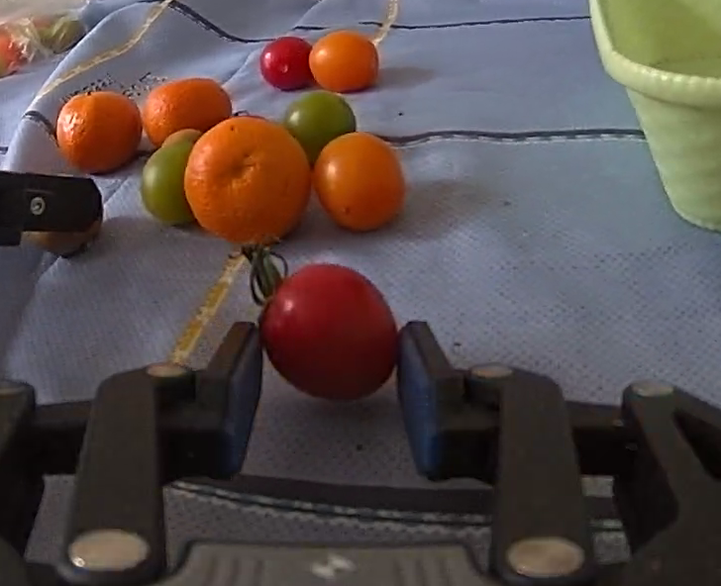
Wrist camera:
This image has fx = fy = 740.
**Which of the blue cloth near 542,283 and the red tomato near 329,333 is at the front, depth-wise?
1) the blue cloth
2) the red tomato**
2

**What's the z-distance of the spot at pixel 669,143 from the camera?
1) 18.1 centimeters
2) 70.4 centimeters
3) 35.7 centimeters
4) 138.9 centimeters**
1

**From where this photo was taken, how far away is the spot at pixel 248,500?
1) 15.4 centimeters
2) 55.1 centimeters
3) 23.5 centimeters
4) 36.0 centimeters**
1

**Is the spot at pixel 172,341 out past 35 centimeters from the camera?
1) Yes
2) No**
2

**Find the difference in distance from the camera, the spot at pixel 174,54 versus the spot at pixel 384,397.
1) 45.0 centimeters
2) 24.4 centimeters**
2

**When you look at this photo, can you tell me which of the two, the spot at pixel 3,65 or the spot at pixel 328,413, is positioned farther away from the camera that took it?
1) the spot at pixel 3,65
2) the spot at pixel 328,413**
1

**How far would I have to move to get from the spot at pixel 328,413 to the spot at pixel 384,397 in a straight line?
1) 9.7 centimeters
2) 2.6 centimeters
3) 5.0 centimeters
4) 1.3 centimeters**
4

